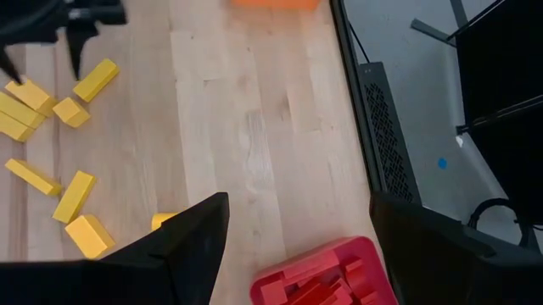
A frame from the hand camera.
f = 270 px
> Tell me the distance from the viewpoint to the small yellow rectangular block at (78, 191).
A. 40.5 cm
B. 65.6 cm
A.
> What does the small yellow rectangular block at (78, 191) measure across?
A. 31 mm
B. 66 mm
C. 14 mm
A.
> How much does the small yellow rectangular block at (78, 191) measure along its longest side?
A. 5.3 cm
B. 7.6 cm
B.
